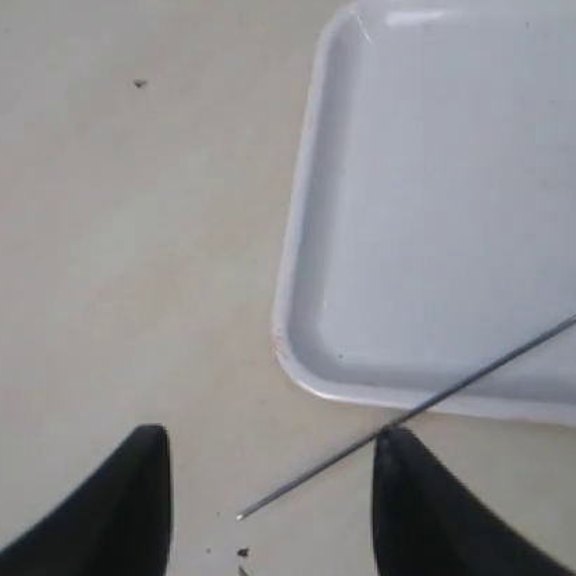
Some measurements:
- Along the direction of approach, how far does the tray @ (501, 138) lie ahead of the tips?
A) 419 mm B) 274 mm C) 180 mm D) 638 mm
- C) 180 mm
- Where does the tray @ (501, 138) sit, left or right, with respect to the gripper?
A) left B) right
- B) right
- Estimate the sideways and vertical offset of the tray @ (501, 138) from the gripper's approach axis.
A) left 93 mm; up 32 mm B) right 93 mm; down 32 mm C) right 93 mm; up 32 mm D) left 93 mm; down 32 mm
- C) right 93 mm; up 32 mm
